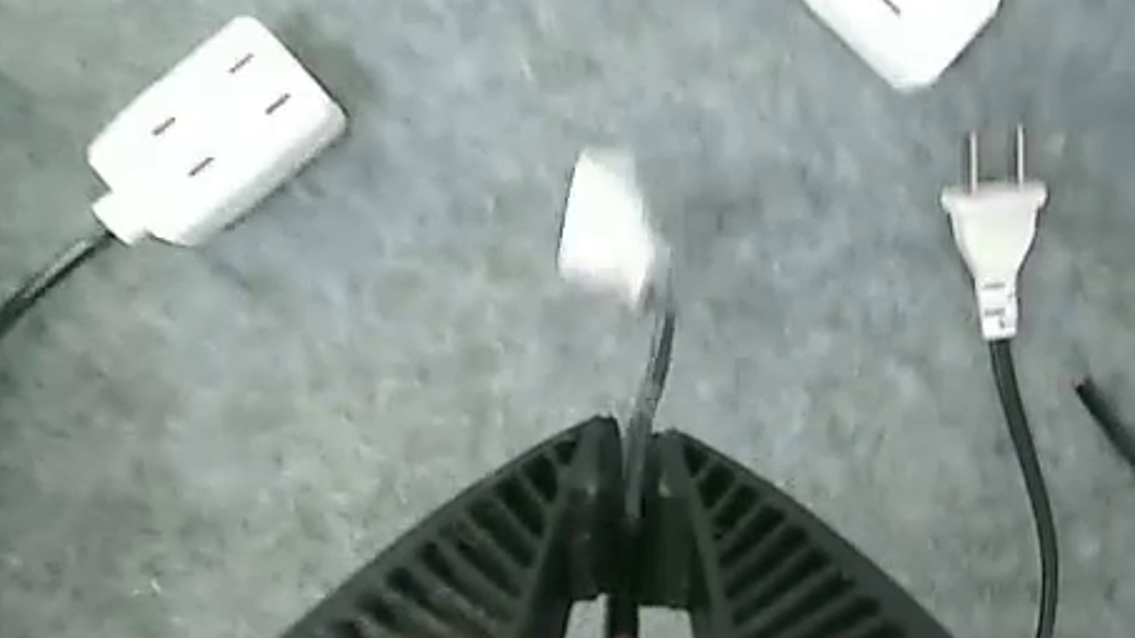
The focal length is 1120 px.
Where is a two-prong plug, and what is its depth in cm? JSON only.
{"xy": [991, 216], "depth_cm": 28.2}
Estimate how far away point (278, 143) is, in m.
0.26
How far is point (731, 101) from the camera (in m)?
0.28
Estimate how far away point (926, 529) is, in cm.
29.5
